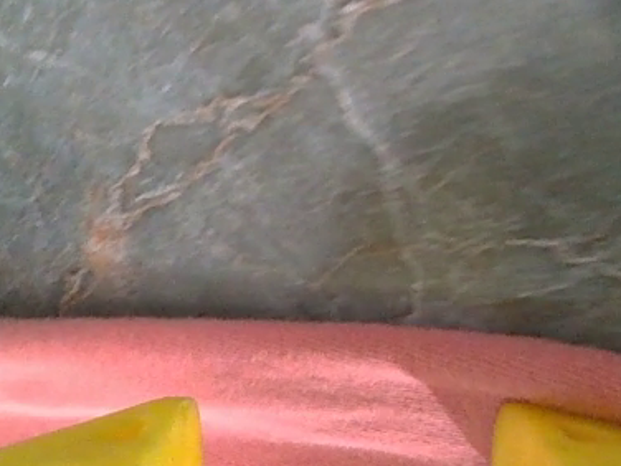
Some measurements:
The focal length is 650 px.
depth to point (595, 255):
0.075 metres.
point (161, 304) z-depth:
0.121 metres.
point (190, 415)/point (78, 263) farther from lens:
Point (78, 263).
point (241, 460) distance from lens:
0.122 metres.
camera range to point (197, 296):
0.115 metres.
